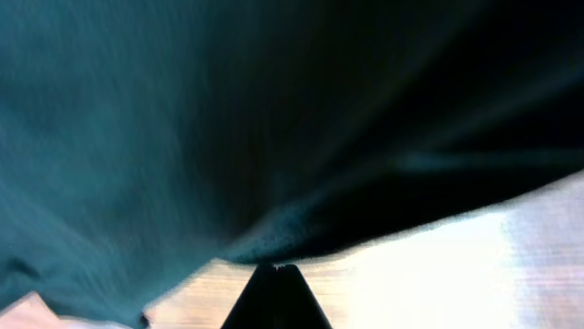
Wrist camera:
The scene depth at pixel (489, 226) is 12 centimeters.
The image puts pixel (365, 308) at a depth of 19 centimeters.
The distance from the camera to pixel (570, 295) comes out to 13 centimeters.
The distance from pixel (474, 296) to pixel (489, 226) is 5 centimeters.
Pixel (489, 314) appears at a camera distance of 16 centimeters.
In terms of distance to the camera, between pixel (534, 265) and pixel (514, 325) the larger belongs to pixel (514, 325).
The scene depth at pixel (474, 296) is 15 centimeters.
